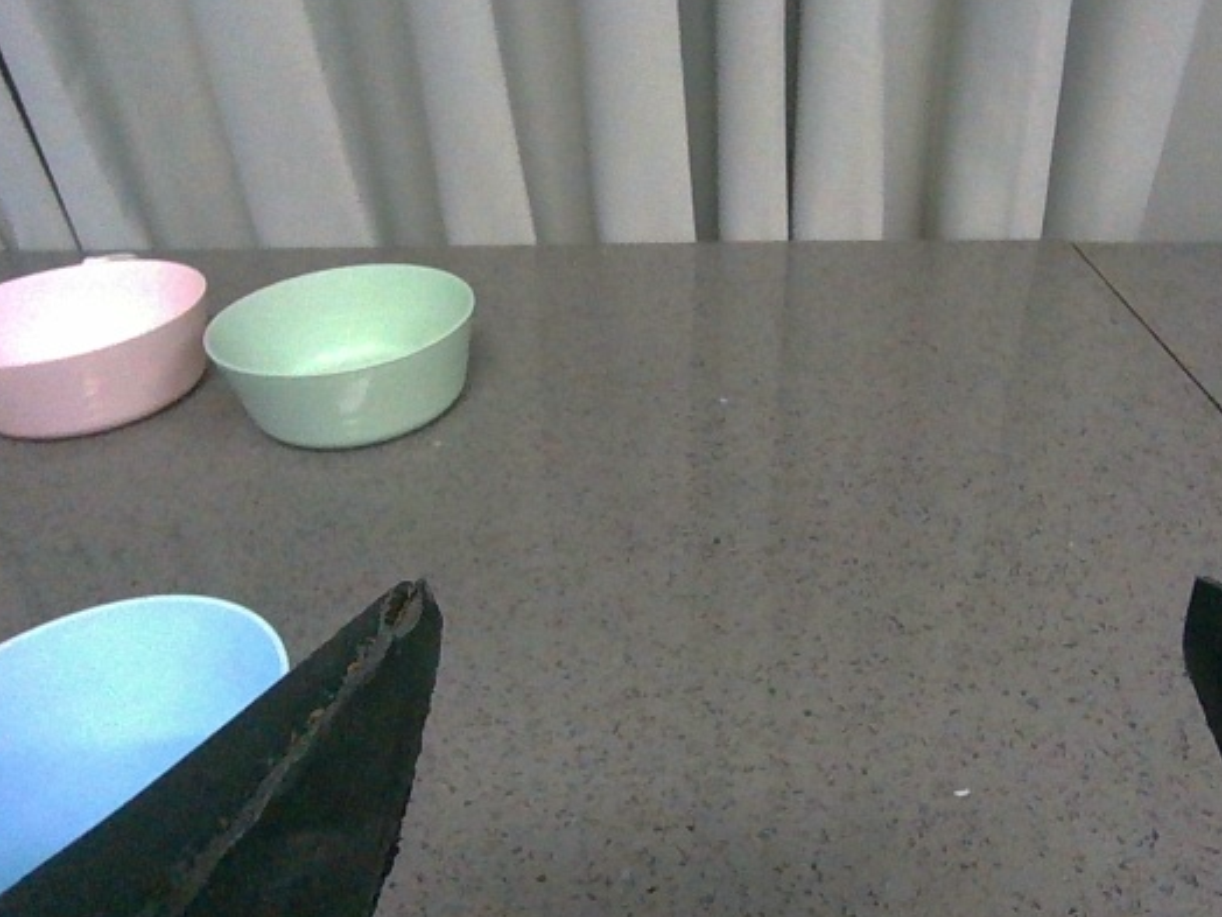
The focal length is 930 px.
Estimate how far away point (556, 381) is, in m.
0.467
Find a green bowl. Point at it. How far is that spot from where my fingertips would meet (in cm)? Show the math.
Where the fingertips would meet: pixel (785, 600), depth ≈ 10.0 cm
Green bowl: pixel (304, 386), depth ≈ 38.3 cm
Forward = object depth − fingertip depth = 38.3 − 10.0 = 28.3 cm
Right of the fingertips ≈ -17.7 cm
Down from the fingertips ≈ -2.5 cm
Distance = √(forward² + right² + down²) = √(28.3² + (-17.7)² + (-2.5)²) = 33.5 cm
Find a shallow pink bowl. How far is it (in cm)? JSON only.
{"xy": [101, 379], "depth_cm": 41.0}
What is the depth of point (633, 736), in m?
0.278
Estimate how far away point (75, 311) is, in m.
0.486
